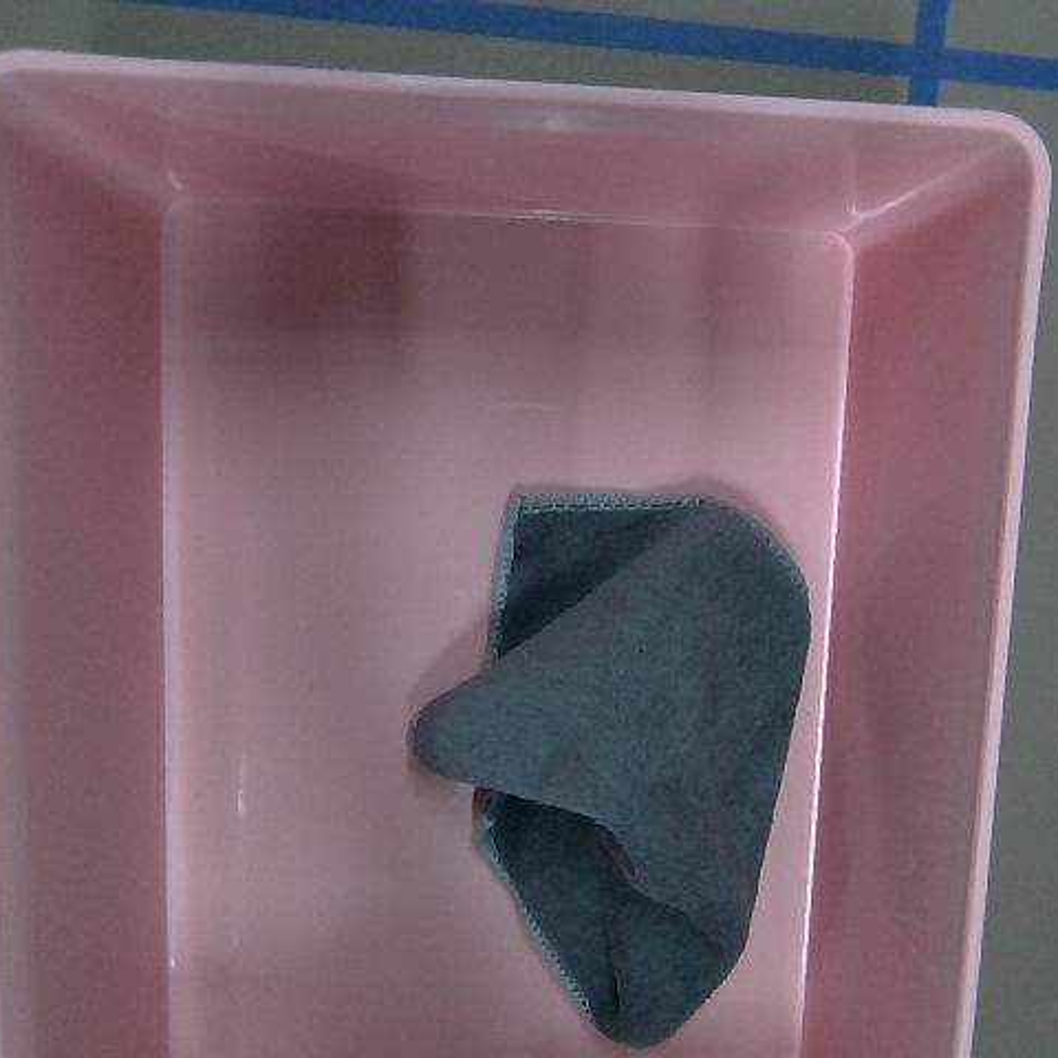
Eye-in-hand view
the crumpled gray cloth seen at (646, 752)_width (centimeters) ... 12.4
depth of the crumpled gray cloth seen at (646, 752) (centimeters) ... 29.7
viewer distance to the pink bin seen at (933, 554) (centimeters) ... 28.8
